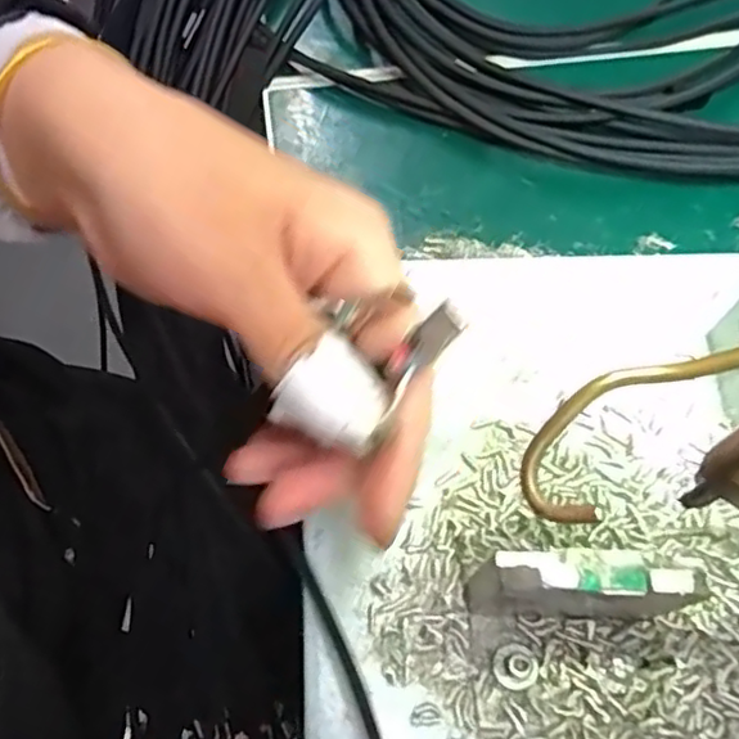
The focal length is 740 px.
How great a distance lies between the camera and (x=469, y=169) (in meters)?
0.315

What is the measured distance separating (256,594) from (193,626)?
0.041 meters

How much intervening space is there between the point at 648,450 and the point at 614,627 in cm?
5.9

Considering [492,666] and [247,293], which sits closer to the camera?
[247,293]

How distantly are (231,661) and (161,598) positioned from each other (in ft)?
0.178

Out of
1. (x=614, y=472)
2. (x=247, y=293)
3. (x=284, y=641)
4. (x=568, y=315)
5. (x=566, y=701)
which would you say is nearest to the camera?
(x=247, y=293)

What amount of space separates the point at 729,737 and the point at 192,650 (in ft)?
0.938

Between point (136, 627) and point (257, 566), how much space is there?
7.8 centimetres

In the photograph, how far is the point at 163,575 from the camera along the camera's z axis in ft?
1.342

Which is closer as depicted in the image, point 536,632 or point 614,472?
point 536,632

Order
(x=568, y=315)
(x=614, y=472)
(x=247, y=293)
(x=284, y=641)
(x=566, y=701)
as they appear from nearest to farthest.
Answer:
1. (x=247, y=293)
2. (x=566, y=701)
3. (x=614, y=472)
4. (x=568, y=315)
5. (x=284, y=641)

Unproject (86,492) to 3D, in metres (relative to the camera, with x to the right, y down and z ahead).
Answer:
(-0.163, 0.071, 0.405)

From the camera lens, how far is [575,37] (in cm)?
33.7

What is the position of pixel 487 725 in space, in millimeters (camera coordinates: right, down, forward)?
(32, 98, 202)

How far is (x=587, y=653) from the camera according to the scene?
20.9 centimetres

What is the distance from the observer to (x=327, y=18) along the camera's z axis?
0.354 metres

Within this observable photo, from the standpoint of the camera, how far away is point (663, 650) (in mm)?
213

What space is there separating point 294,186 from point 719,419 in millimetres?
158

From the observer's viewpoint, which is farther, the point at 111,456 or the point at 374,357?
the point at 111,456

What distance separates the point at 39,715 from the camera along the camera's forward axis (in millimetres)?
285

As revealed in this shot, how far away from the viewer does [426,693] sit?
20.4 centimetres

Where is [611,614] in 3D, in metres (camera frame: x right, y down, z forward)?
(0.068, 0.071, 0.218)

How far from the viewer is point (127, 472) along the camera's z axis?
1.378 feet
